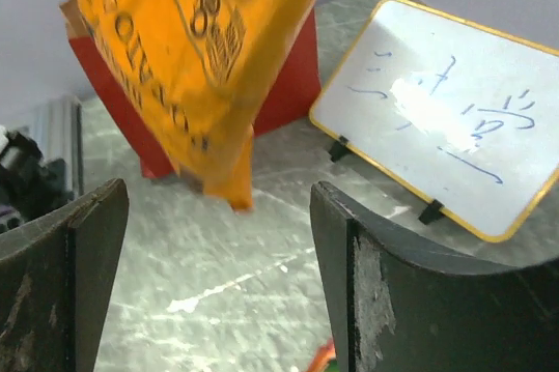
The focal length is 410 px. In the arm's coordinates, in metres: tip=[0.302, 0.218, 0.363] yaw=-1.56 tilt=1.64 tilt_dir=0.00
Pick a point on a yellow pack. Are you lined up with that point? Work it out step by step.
Yellow pack: at (202, 3)
Spot straight below the gripper: below the image
Error right in the image ≈ 0.008 m
Error up in the image ≈ 0.025 m
Image right, in the arm's axes = (cos(yaw), sin(yaw)) = (cos(-1.56), sin(-1.56)) = (0.011, -1.000)
Image up, in the arm's axes = (-sin(yaw), cos(yaw)) = (1.000, 0.011)
Move = error right × image right + error up × image up = 0.008 × (0.011, -1.000) + 0.025 × (1.000, 0.011) = (0.025, -0.008) m
Goal = tip + move = (0.302, 0.218) + (0.025, -0.008) = (0.327, 0.210) m
Distance to move = √(0.025² + (-0.008)²) = 0.026 m
Lined up (within 0.02 m)? 0.026 ≥ 0.02, so no
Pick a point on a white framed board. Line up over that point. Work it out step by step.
White framed board: at (445, 99)
Spot straight below the gripper: below the image
Error right in the image ≈ 0.198 m
Error up in the image ≈ 0.288 m
Image right, in the arm's axes = (cos(yaw), sin(yaw)) = (cos(-1.56), sin(-1.56)) = (0.011, -1.000)
Image up, in the arm's axes = (-sin(yaw), cos(yaw)) = (1.000, 0.011)
Move = error right × image right + error up × image up = 0.198 × (0.011, -1.000) + 0.288 × (1.000, 0.011) = (0.290, -0.195) m
Goal = tip + move = (0.302, 0.218) + (0.290, -0.195) = (0.592, 0.023) m
Distance to move = √(0.290² + (-0.195)²) = 0.349 m
Lined up to begin with (within 0.02 m)? 0.349 ≥ 0.02, so no
